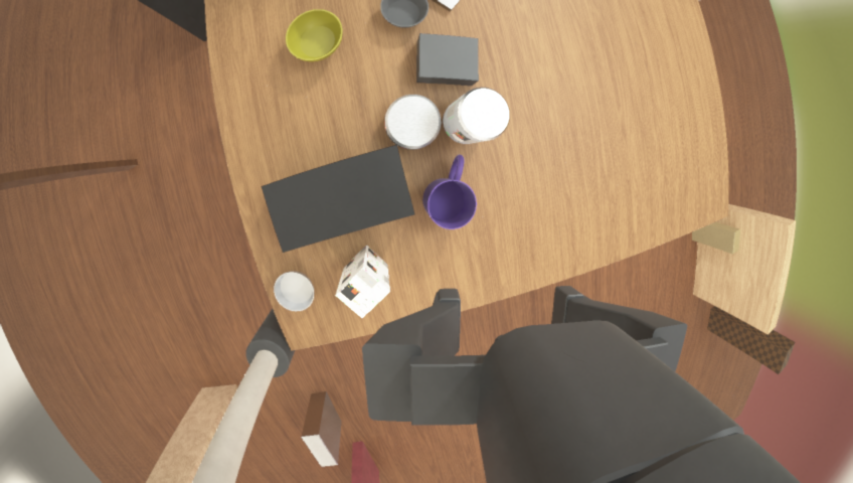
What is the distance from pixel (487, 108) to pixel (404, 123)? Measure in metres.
0.129m.
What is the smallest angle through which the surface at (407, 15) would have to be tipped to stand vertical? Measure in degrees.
90 deg.
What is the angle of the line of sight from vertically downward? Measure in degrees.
16 deg.
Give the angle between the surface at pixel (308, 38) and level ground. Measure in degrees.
1 deg.
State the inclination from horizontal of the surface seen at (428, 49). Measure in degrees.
0 deg.
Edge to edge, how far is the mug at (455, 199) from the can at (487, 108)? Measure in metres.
0.021m.
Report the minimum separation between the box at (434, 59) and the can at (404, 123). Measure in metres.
0.027m.
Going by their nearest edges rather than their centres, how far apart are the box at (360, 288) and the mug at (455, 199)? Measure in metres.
0.108m.
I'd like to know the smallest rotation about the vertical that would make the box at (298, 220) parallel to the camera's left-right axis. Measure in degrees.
14 deg.
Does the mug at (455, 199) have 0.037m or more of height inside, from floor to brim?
Yes.
